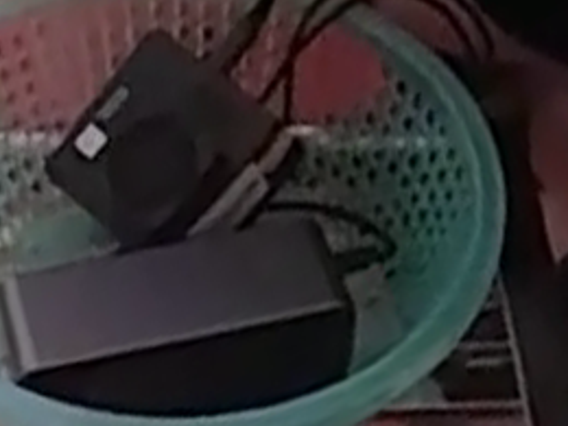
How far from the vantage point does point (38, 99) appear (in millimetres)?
710

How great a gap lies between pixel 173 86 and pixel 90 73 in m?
0.048

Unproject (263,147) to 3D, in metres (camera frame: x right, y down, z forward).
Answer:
(-0.008, -0.026, 0.664)

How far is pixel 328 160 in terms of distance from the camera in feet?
2.384

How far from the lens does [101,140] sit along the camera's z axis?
69.2 centimetres

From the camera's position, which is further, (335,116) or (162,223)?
(335,116)

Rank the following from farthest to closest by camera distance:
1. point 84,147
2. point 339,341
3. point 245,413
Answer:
point 84,147 > point 339,341 > point 245,413

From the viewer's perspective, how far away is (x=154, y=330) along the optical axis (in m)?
0.625

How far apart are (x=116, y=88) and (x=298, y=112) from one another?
0.276 feet

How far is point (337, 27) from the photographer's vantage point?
70.4 cm

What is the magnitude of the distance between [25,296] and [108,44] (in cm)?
13.2

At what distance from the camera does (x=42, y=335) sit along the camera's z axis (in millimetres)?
623

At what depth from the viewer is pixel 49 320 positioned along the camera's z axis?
2.065 ft

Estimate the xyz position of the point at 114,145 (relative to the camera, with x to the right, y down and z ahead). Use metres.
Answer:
(-0.068, -0.027, 0.669)

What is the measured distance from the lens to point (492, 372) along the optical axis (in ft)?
2.299

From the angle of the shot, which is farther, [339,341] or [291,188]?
[291,188]

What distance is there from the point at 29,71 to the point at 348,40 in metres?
0.136

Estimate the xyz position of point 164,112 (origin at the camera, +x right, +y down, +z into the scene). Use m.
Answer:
(-0.048, -0.041, 0.672)

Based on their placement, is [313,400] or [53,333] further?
[53,333]

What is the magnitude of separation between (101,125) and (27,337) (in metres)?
0.110

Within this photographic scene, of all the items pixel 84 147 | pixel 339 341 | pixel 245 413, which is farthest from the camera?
pixel 84 147

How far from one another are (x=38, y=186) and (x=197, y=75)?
97 mm

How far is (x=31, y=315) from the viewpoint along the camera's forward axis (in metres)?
0.628
